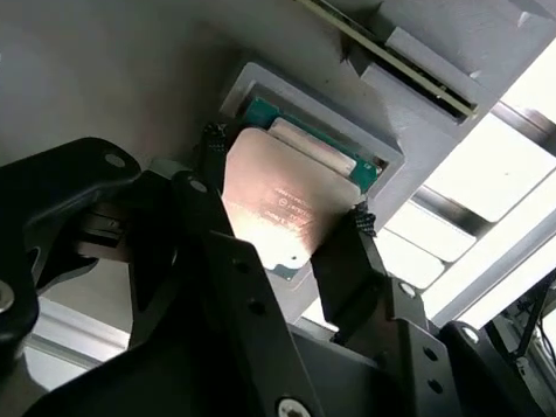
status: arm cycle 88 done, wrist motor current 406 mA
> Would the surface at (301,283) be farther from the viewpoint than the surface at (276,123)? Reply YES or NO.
YES
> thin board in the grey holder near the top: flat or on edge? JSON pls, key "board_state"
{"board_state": "on edge"}
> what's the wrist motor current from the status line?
406 mA
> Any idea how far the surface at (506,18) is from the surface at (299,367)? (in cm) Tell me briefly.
approx 11.9cm
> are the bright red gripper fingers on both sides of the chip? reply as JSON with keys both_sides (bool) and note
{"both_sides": true, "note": "the gripper fingers are black, not red"}
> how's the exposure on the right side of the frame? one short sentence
The right side is overexposed, with bright areas blown out to white.
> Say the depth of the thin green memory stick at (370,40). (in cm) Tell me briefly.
Close to 11.7cm.
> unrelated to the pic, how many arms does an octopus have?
Eight arms
